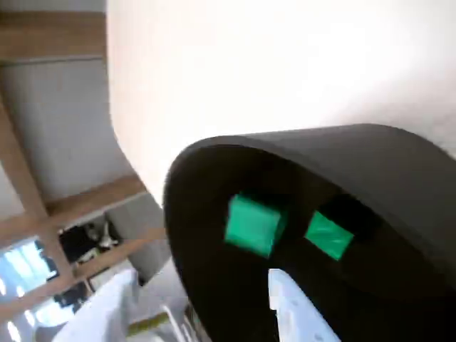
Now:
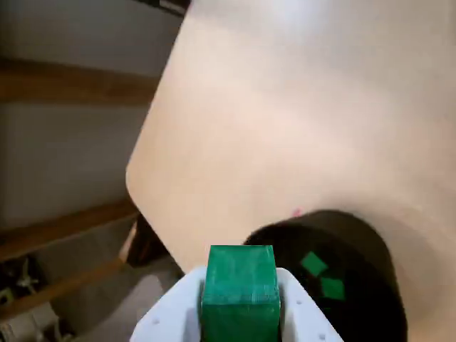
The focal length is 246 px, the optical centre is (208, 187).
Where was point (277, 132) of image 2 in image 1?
out of view
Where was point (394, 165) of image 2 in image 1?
out of view
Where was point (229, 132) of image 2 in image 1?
[220, 11]
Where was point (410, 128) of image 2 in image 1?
out of view
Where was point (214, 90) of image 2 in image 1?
out of view
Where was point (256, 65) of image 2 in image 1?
out of view
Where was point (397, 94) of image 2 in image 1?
out of view
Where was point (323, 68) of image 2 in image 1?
out of view
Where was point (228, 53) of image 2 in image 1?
out of view
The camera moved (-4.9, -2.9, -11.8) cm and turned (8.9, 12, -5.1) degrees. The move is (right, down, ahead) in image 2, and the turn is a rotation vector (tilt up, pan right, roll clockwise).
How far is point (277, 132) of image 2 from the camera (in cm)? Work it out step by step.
Match in image 1: out of view, so can't triangulate
Depth by eye: about 27.9 cm
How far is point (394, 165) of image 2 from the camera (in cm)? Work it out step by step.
Match in image 1: out of view, so can't triangulate
Depth by eye: about 22.1 cm
